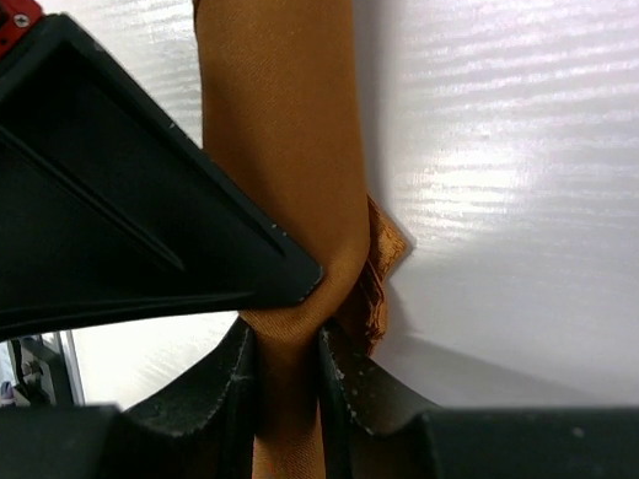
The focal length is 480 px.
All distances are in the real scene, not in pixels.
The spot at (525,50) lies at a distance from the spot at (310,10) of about 0.05 m.
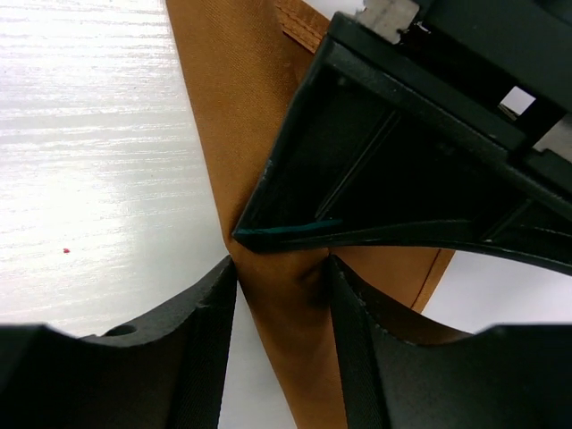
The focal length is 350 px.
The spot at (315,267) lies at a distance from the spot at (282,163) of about 0.06 m.
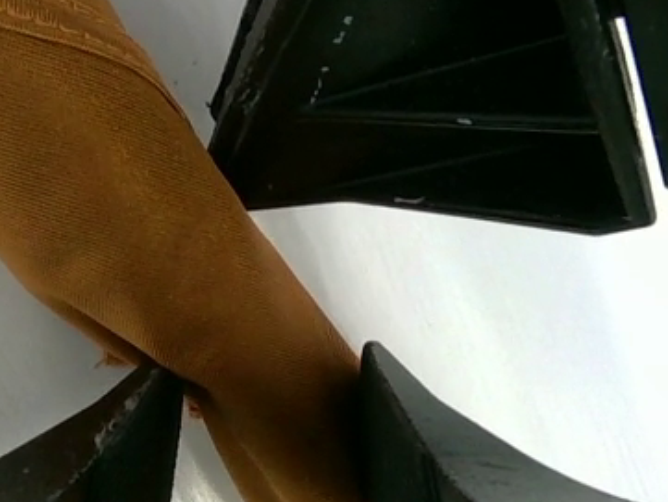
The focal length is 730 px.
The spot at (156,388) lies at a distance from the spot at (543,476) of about 0.06 m.
